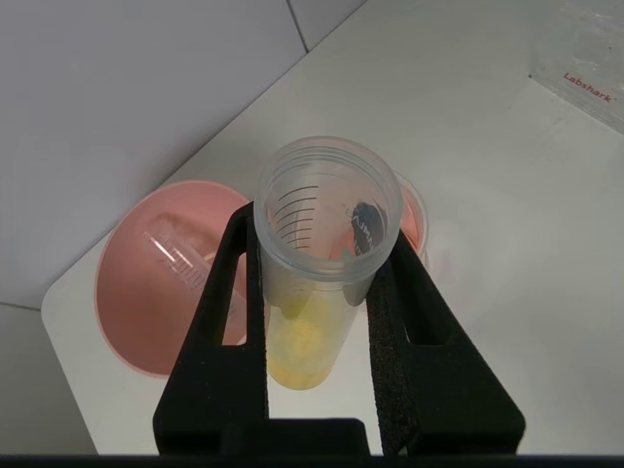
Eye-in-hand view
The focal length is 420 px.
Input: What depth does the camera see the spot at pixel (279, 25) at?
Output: 37.9 cm.
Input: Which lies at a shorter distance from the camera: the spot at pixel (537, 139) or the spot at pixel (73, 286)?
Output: The spot at pixel (537, 139).
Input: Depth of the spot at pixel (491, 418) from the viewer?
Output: 6.7 cm.
